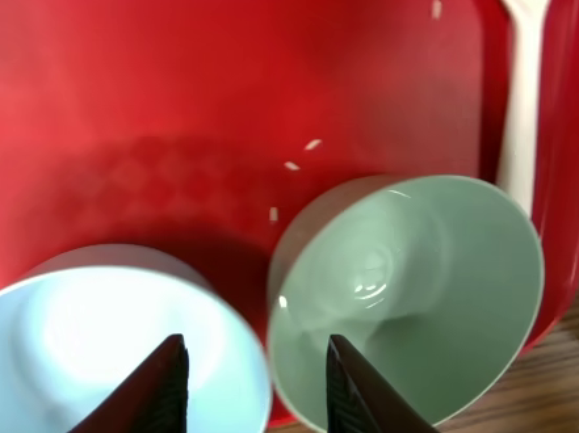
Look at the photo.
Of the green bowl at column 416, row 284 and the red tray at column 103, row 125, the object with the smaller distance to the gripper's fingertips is the red tray.
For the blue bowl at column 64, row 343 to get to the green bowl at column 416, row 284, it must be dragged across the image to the right.
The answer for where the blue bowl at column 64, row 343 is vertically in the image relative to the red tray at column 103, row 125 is down.
